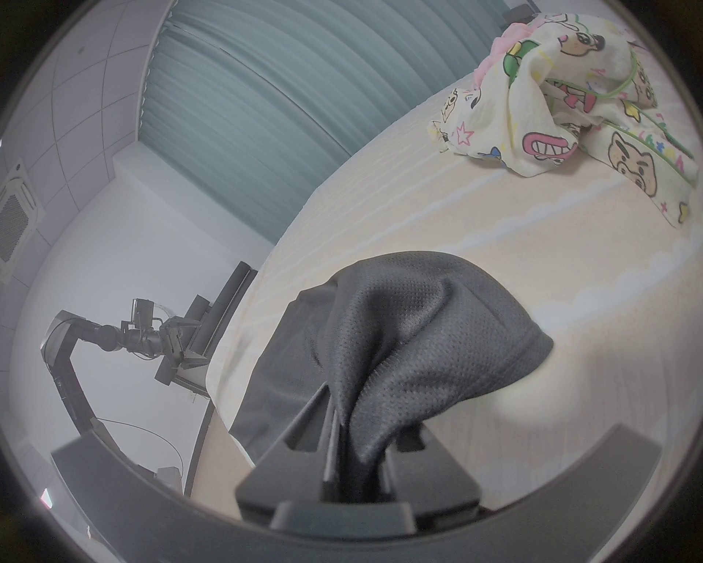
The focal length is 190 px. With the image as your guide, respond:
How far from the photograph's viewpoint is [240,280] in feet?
6.959

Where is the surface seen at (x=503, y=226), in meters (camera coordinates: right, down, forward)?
(0.115, -0.042, 0.116)

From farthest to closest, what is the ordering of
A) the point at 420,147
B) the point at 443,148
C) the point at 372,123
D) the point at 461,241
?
the point at 372,123 → the point at 420,147 → the point at 443,148 → the point at 461,241

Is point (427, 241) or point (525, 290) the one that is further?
point (427, 241)

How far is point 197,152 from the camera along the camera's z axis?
4.845 ft

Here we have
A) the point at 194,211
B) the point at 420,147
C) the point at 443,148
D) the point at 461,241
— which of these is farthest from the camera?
the point at 194,211

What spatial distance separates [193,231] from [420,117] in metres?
2.562

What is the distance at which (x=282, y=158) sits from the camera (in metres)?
1.504

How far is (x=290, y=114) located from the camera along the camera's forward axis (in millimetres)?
1172

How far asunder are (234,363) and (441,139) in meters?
0.628

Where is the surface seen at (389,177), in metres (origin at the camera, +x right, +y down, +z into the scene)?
(0.078, -0.211, 0.349)

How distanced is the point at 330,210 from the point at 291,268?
0.211m

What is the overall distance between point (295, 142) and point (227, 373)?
1727 millimetres

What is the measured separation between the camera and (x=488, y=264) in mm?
113

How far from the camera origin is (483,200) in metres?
0.145

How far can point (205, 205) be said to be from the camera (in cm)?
191.6

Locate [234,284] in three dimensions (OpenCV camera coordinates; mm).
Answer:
(-1405, 23, 2065)

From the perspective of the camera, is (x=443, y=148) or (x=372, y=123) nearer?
(x=443, y=148)

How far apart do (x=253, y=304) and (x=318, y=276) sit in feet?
1.297

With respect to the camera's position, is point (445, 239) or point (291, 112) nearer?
point (445, 239)

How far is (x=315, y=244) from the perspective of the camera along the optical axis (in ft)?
1.428

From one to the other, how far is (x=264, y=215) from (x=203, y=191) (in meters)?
0.949

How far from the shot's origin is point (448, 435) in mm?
74
